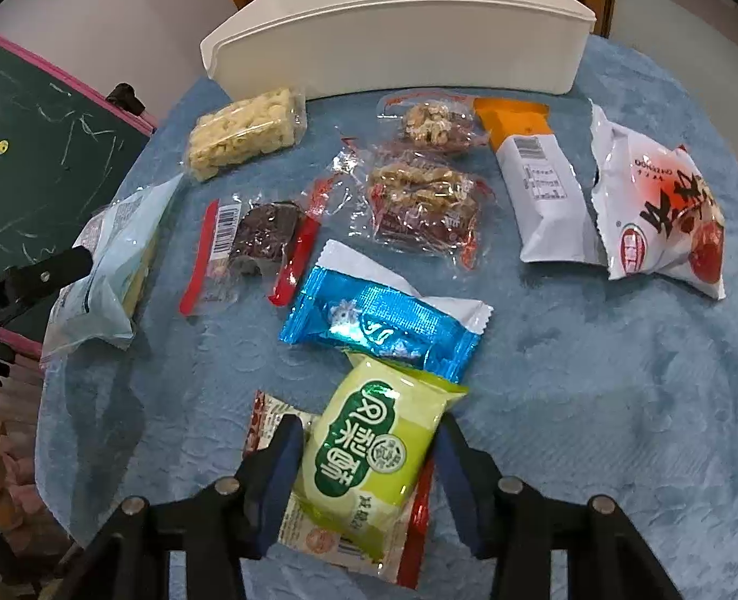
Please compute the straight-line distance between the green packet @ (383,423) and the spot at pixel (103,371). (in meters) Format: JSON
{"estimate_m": 0.207}
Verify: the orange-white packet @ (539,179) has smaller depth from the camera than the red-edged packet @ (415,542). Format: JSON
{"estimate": false}
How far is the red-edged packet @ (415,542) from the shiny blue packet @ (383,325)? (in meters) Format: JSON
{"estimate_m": 0.084}
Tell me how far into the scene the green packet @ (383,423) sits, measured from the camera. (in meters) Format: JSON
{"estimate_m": 0.108}
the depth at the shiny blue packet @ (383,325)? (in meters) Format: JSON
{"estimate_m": 0.129}
